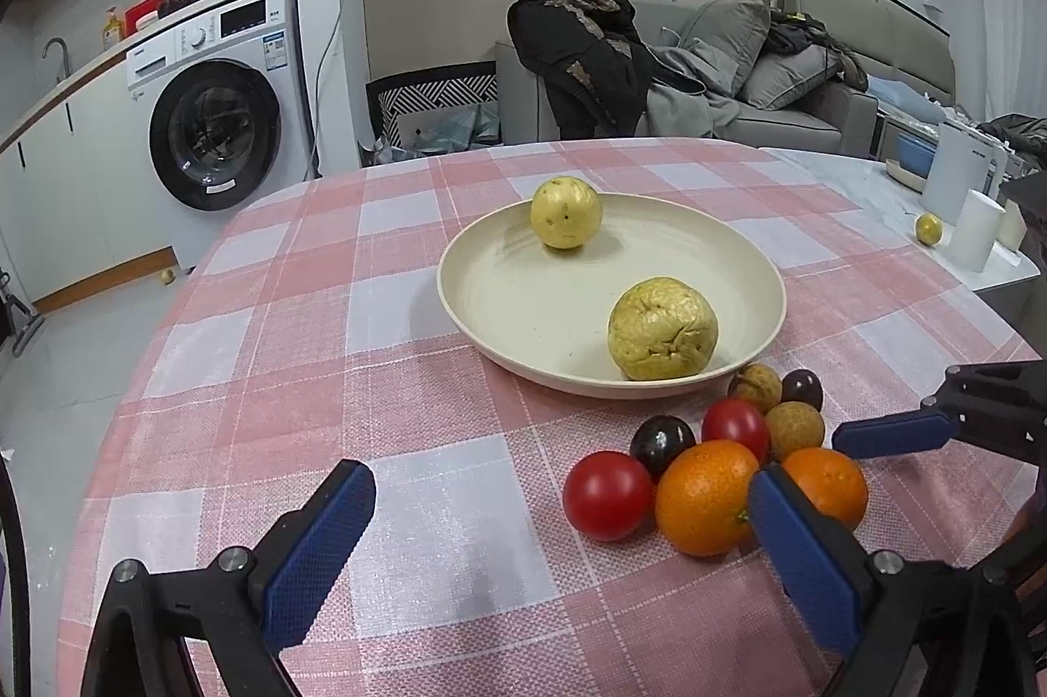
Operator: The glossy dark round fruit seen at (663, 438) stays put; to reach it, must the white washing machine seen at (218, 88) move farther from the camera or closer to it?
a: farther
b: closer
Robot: b: closer
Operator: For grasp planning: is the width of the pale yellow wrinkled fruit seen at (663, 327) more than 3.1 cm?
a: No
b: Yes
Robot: b: Yes
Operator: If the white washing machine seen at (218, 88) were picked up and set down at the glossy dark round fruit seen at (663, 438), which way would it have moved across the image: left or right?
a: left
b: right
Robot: b: right
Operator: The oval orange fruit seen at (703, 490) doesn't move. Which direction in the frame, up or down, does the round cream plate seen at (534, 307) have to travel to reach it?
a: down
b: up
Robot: a: down
